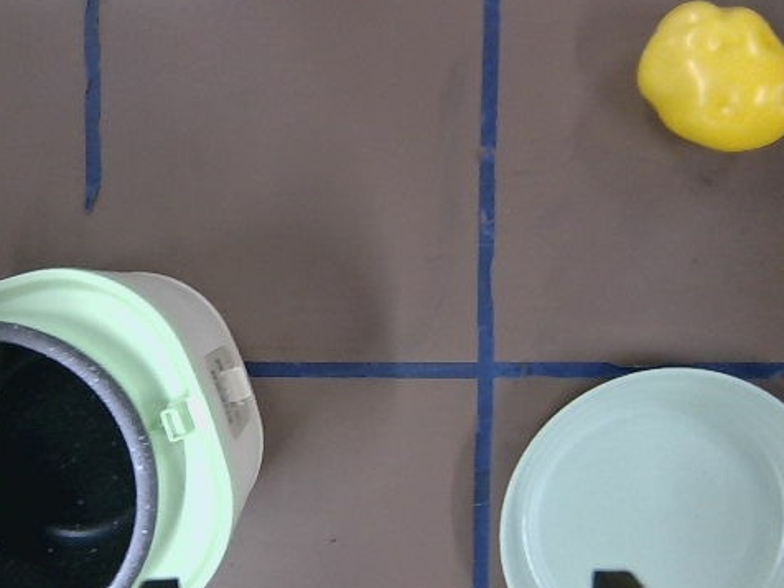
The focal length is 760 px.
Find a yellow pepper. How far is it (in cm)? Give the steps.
Location: (720, 76)
Endpoints: (671, 13), (768, 144)
Span in pixels = √((768 − 671)² + (144 − 13)²) = 163 px
Physical span ≈ 9.1 cm
Distance = focal length × physical span / span in pixels = 760 × 9.1 / 163 = 42.4 cm
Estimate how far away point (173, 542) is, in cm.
33.5
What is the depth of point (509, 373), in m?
0.477
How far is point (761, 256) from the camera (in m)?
0.463
